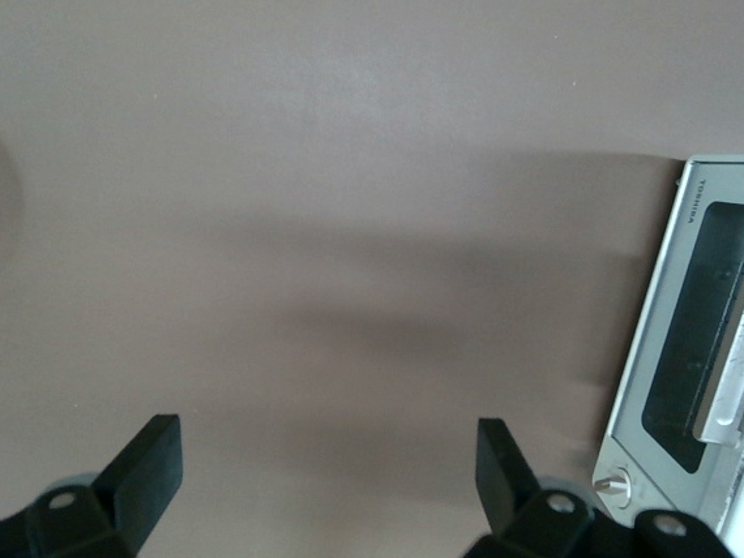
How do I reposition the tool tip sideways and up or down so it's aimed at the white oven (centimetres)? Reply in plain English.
Shift 28.0 cm right and 16.0 cm down.

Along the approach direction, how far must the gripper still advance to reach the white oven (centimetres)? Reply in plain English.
Around 25.8 cm to go.

